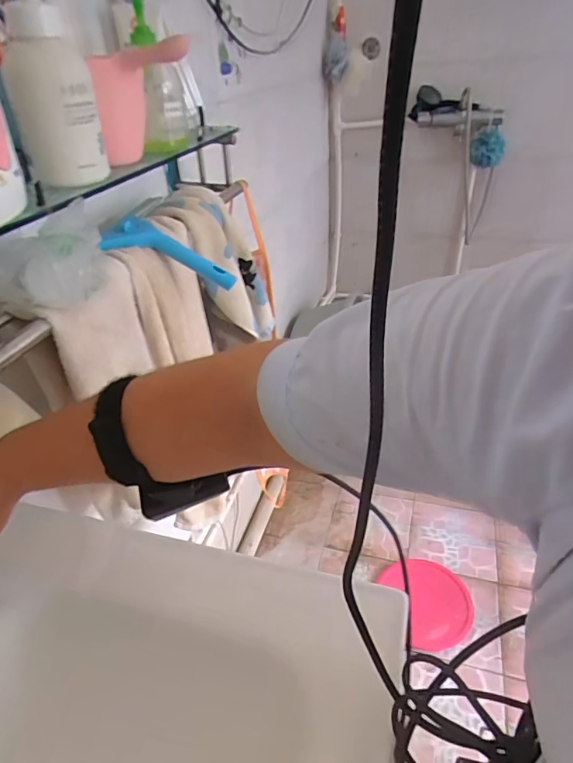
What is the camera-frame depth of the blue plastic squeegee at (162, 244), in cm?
58.6
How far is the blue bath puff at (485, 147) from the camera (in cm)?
166.5
